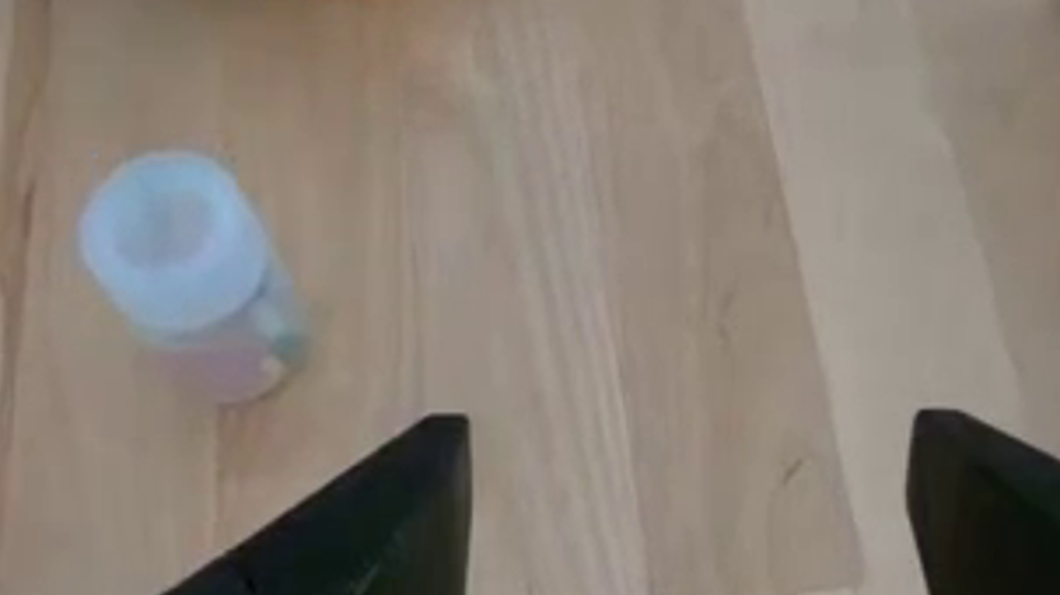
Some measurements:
How wide should I open the fingers to get around the white bottle at (173,239), in centimetres? No need to be exact. Don't use digits.
Three centimetres
Estimate the distance from the camera to the white bottle at (173,239). Answer in centimetres. No need to be exact. Don't use digits.
Twenty-one centimetres
